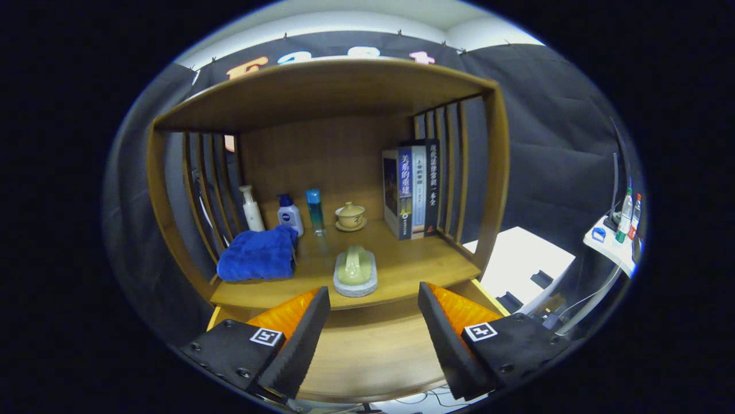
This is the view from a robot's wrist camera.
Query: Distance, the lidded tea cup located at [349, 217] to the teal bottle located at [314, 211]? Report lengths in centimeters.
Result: 10.0
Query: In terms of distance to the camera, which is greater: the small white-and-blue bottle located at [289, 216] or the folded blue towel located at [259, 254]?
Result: small white-and-blue bottle
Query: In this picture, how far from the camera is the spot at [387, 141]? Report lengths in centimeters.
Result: 54.1
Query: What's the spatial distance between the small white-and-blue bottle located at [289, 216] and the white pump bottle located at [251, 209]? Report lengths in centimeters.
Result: 11.4
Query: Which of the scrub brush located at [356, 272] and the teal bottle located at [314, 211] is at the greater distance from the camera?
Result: teal bottle
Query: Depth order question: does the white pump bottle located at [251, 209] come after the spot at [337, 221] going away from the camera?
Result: No
